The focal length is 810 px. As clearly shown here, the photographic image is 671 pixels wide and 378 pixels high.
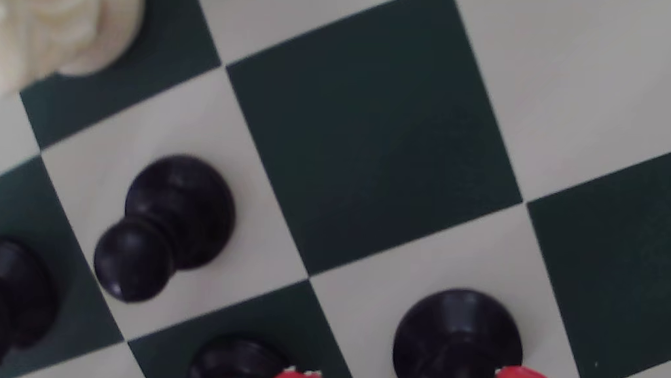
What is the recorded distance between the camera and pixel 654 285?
4.92 inches

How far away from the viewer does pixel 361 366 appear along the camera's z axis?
0.439ft

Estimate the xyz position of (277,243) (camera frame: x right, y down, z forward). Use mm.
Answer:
(-9, 9, 129)

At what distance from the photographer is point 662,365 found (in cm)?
12.9

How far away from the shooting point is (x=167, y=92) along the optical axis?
0.124 metres

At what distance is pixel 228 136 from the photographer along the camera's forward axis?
12.5 cm

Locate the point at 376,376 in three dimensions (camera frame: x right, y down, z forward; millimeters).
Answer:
(7, 32, 134)

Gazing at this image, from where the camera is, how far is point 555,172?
12.1 centimetres

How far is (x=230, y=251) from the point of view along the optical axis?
13.0 centimetres

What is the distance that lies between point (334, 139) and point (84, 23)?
0.141ft

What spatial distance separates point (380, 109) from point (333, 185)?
14 millimetres

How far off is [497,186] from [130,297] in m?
0.058

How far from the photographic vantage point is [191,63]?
0.402ft

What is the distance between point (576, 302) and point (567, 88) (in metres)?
0.036

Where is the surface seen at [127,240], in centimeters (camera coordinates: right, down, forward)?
(-2.8, 0.7, 10.3)

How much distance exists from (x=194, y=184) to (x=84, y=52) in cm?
2.8

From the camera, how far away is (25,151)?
13.0 centimetres
